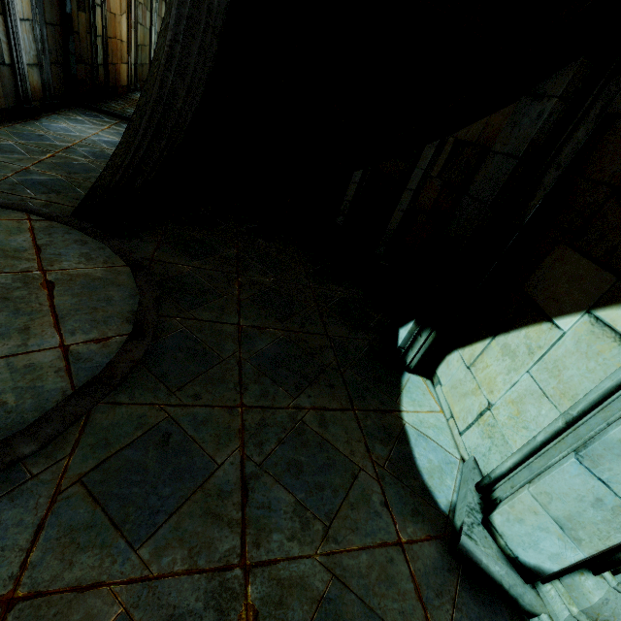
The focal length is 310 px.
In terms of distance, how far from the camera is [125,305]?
108 inches

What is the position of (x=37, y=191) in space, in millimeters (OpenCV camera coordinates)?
(-3356, -1460, 3814)

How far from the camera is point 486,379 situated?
253 cm

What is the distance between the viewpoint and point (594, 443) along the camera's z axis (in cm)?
150

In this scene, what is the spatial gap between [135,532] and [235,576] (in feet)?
1.77

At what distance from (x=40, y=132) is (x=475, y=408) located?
25.5 ft

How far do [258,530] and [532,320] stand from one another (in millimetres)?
2282

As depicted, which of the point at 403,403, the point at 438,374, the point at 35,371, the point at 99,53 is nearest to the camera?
the point at 35,371

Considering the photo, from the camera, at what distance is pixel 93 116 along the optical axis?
287 inches

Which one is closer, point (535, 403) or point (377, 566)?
point (377, 566)

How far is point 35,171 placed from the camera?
4.22 meters

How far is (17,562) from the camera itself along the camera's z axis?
133 cm

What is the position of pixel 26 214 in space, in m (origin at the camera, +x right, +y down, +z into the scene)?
(-3.07, -1.03, 3.36)

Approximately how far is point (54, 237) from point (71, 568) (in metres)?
3.07

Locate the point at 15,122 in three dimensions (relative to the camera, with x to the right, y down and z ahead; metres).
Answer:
(-5.16, -3.28, 5.42)

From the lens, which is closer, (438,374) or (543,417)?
(543,417)

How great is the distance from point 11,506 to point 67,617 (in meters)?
0.57

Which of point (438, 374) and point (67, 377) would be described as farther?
point (438, 374)

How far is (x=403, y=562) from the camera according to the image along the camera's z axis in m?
1.80

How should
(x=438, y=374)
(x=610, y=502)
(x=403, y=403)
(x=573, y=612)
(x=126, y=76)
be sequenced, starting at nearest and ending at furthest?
(x=610, y=502), (x=573, y=612), (x=403, y=403), (x=438, y=374), (x=126, y=76)

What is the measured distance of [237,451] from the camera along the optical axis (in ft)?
6.61

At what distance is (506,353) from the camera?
240 cm

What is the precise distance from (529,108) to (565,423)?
6.91ft
